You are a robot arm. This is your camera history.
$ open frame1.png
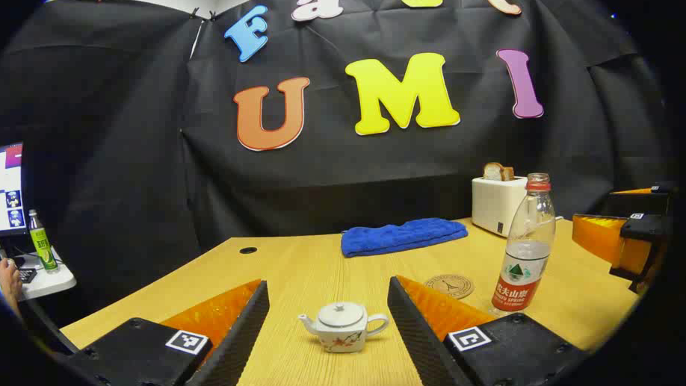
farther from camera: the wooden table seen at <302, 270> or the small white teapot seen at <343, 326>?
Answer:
wooden table
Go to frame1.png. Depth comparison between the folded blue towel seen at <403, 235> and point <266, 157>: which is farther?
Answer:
point <266, 157>
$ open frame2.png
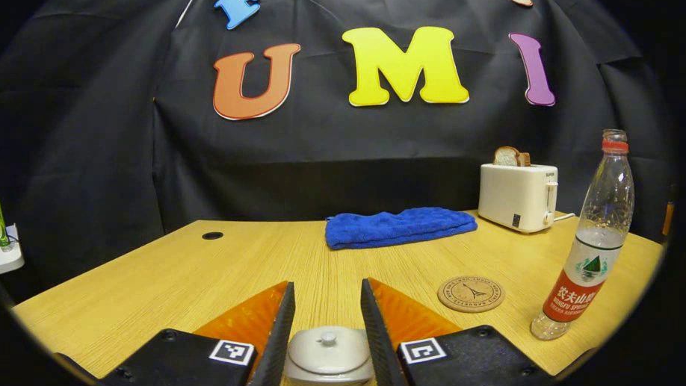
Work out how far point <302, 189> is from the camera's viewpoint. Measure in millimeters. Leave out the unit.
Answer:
639
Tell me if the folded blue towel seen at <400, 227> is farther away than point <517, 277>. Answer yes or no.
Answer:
yes
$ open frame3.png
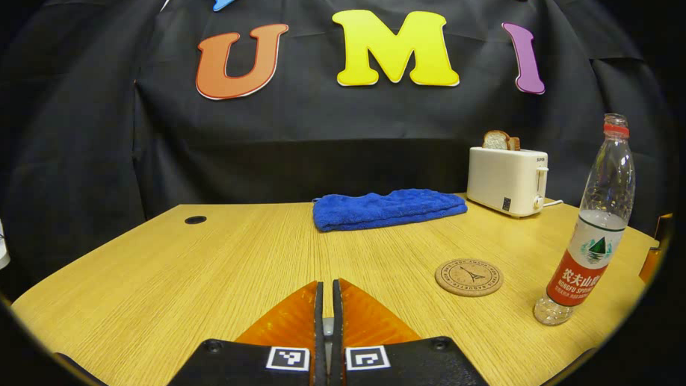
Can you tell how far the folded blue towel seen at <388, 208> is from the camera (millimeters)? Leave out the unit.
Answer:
460
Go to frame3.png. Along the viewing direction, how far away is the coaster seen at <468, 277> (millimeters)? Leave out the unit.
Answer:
243
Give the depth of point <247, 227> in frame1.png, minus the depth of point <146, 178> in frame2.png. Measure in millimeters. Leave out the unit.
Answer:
223
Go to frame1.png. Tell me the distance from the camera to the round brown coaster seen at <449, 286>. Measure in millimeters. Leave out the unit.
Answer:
345
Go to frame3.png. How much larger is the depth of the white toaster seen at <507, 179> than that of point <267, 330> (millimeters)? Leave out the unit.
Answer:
325
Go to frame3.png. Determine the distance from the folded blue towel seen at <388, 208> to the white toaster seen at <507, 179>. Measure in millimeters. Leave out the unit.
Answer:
266
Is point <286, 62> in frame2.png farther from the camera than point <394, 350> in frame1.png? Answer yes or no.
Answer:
yes
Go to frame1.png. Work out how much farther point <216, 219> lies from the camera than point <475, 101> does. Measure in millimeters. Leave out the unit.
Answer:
204
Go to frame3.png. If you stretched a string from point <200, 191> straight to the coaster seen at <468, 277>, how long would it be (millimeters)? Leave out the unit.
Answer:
721
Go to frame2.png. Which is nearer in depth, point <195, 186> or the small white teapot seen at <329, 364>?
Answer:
small white teapot seen at <329, 364>
